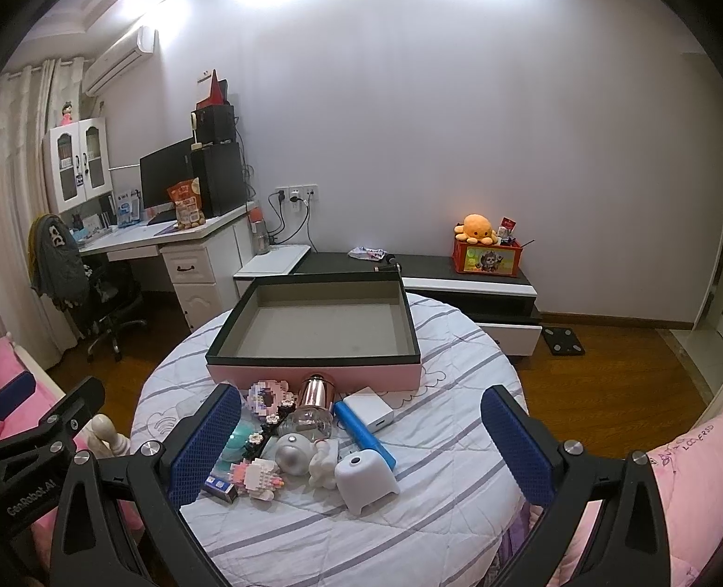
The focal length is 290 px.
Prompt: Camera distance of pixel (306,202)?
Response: Roughly 150.2 cm.

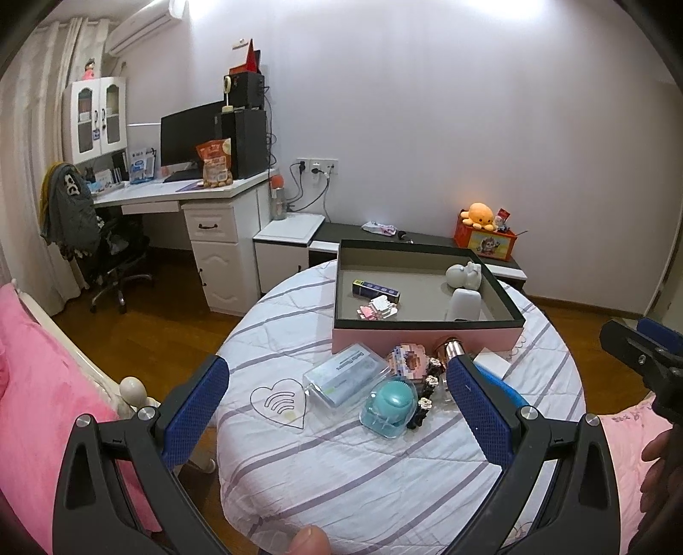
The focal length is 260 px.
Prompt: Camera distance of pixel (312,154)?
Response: Roughly 139.2 cm.

